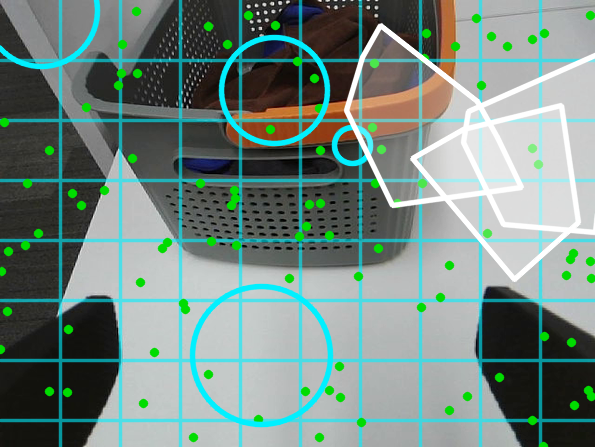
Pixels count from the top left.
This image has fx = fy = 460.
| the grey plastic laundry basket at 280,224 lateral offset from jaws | Left: 0.9 cm |
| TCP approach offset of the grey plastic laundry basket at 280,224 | 24.2 cm |
